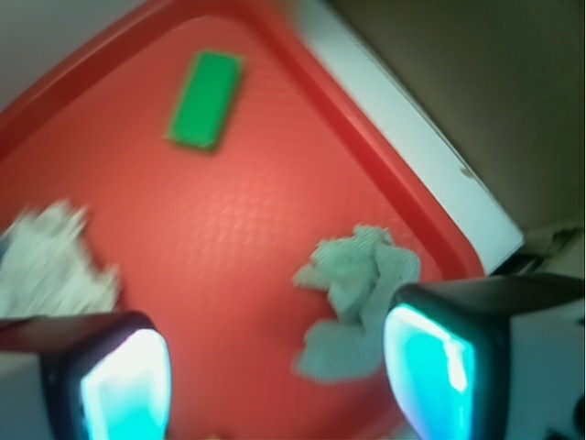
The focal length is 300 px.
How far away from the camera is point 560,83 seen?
11.6 centimetres

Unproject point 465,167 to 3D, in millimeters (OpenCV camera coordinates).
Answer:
(125, -38, 195)

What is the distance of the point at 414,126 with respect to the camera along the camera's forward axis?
0.651ft

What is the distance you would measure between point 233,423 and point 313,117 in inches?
7.60

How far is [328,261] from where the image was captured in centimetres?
17.7

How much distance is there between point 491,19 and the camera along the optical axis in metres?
0.12

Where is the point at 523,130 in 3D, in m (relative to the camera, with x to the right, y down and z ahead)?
(0.128, -0.049, 0.147)

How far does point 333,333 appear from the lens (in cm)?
15.3

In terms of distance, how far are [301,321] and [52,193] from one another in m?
0.18

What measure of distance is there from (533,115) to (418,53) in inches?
2.90

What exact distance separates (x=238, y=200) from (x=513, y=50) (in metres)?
0.16

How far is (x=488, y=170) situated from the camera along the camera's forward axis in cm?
18.4

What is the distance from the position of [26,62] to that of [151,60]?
0.08 m

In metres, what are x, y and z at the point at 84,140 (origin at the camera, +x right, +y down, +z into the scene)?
(-0.129, -0.055, 0.193)

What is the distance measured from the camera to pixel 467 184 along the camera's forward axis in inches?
7.63

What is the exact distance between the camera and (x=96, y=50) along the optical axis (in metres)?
0.19

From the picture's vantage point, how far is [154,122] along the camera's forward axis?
19.5 cm

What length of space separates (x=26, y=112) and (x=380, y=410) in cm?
29.3
